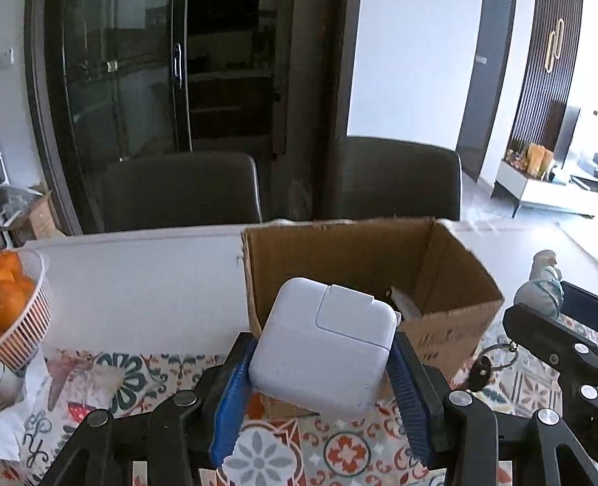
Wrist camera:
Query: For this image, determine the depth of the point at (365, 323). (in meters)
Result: roughly 0.101 m
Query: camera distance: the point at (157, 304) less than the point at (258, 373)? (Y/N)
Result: N
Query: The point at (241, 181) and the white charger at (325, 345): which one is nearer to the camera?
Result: the white charger at (325, 345)
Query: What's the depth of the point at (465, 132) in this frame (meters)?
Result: roughly 3.270 m
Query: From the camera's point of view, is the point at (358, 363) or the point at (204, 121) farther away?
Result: the point at (204, 121)
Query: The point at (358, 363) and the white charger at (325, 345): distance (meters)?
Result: roughly 0.012 m
